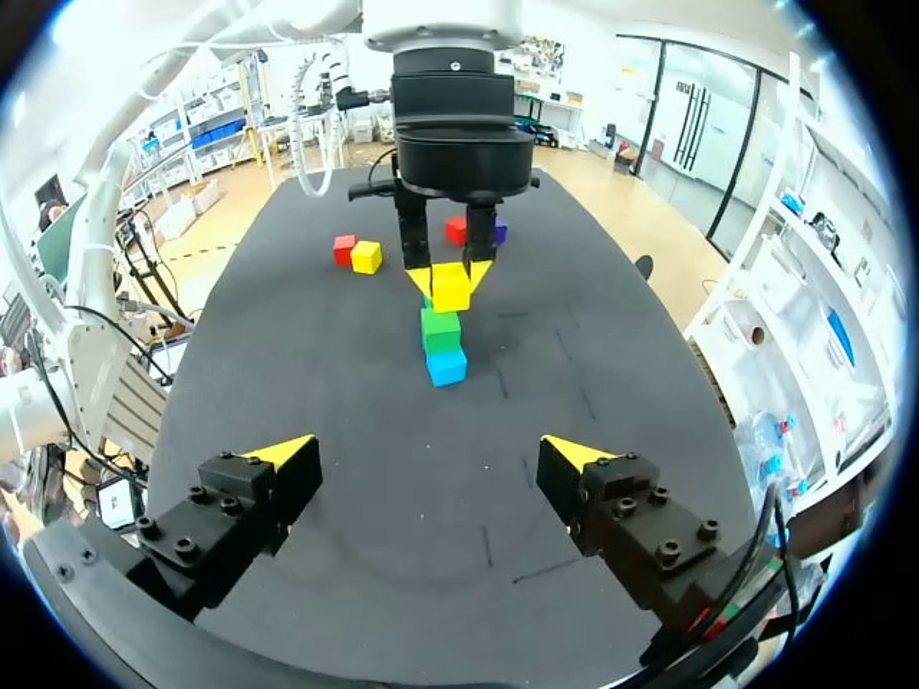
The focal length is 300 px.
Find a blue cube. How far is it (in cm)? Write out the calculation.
Position in the image: (445, 366)
Edges: (430, 372), (468, 364)
Size in pixels = √((468 − 430)² + (372 − 364)²) = 39 px
Actual size ≈ 3.4 cm
Distance = focal length × actual size ÷ size in pixels = 300 × 3.4 ÷ 39 = 26.2 cm
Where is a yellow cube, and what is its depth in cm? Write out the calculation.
Position in the image: (451, 287)
Edges: (451, 263), (451, 310)
Size in pixels = 310 − 263 = 47 px
Actual size ≈ 4.1 cm
Distance = focal length × actual size ÷ size in pixels = 300 × 4.1 ÷ 47 = 26.2 cm
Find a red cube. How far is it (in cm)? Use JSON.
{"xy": [346, 243], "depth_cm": 37.9}
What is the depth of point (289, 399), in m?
0.264
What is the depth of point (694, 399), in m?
0.270
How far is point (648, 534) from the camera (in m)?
0.042
